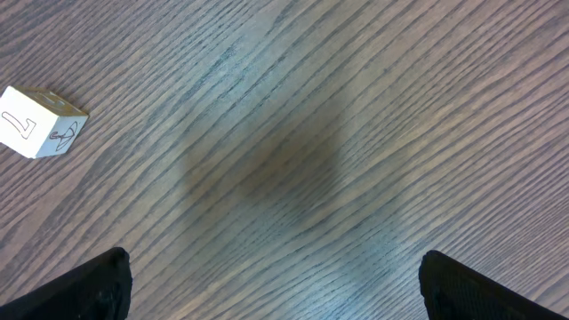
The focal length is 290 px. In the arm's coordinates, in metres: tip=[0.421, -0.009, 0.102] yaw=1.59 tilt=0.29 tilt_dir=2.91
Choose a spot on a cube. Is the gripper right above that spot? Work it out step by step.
Cube: pixel (42, 123)
Going straight down, the gripper lands at: (271, 186)
Error right in the image ≈ -0.127 m
Error up in the image ≈ 0.043 m
Image right, in the arm's axes = (cos(yaw), sin(yaw)) = (cos(1.59), sin(1.59)) = (-0.019, 1.000)
Image up, in the arm's axes = (-sin(yaw), cos(yaw)) = (-1.000, -0.019)
Move = error right × image right + error up × image up = -0.127 × (-0.019, 1.000) + 0.043 × (-1.000, -0.019) = (-0.041, -0.128) m
New position = tip + move = (0.421, -0.009) + (-0.041, -0.128) = (0.380, -0.137) m
Distance to move = √((-0.041)² + (-0.128)²) = 0.134 m
Lined up (within 0.02 m)? 0.134 ≥ 0.02, so no
